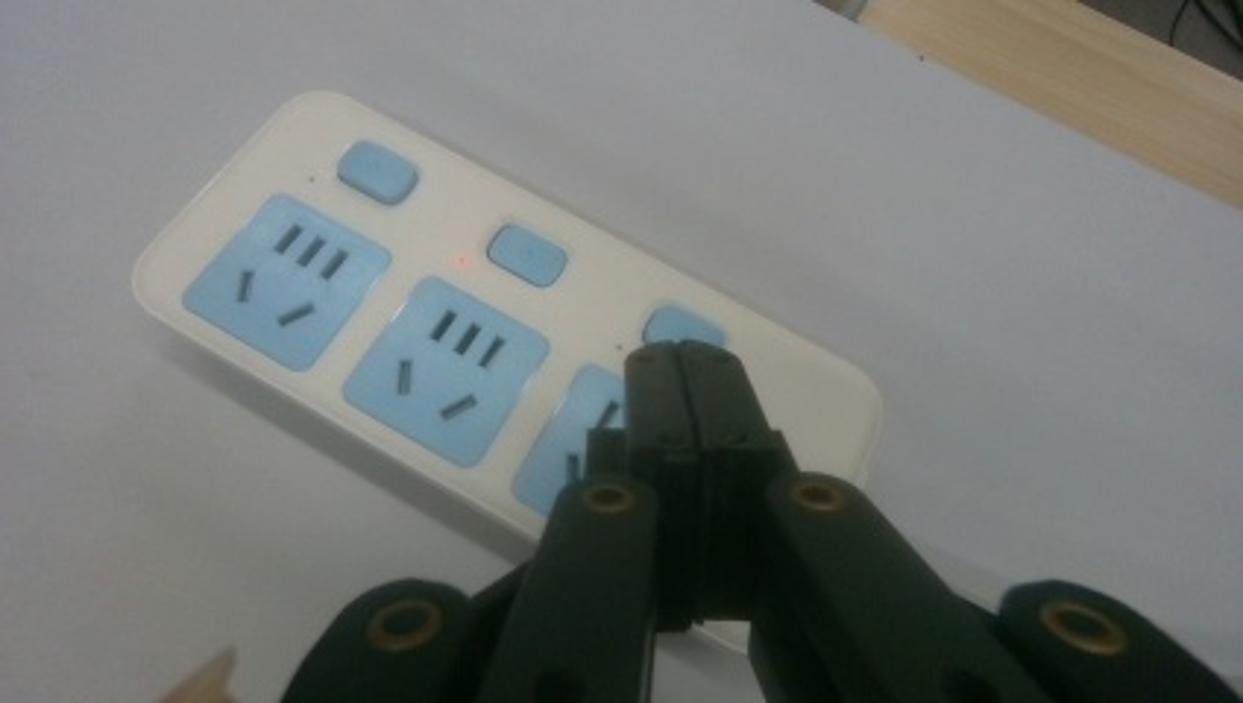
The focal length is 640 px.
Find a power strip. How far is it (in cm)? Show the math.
Pixel: (411, 294)
Edge pixels: (438, 485), (581, 219)
Size in pixels = sqrt((581 - 438)^2 + (485 - 219)^2) = 302 px
Physical size ≈ 7.1 cm
Distance = focal length * physical size / size in pixels = 640 * 7.1 / 302 = 15.0 cm
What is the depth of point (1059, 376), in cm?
19.4
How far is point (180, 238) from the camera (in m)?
0.144
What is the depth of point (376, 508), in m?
0.157
